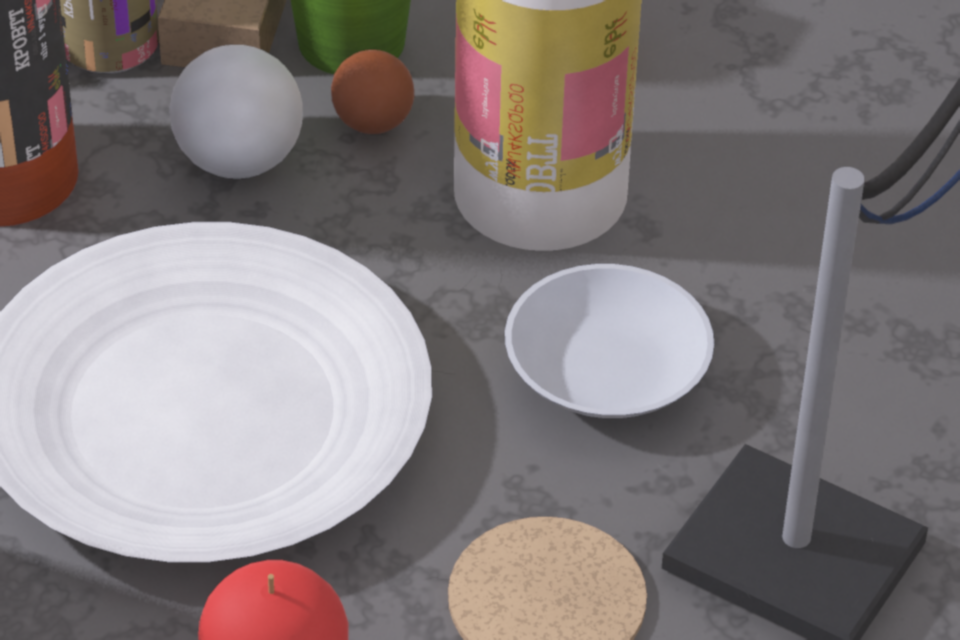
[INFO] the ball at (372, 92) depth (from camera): 1.51 meters
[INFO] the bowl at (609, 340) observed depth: 1.44 meters
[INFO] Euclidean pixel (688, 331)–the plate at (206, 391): 0.23 meters
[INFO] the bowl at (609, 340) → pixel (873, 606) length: 0.20 meters
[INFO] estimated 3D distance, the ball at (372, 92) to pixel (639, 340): 0.20 meters
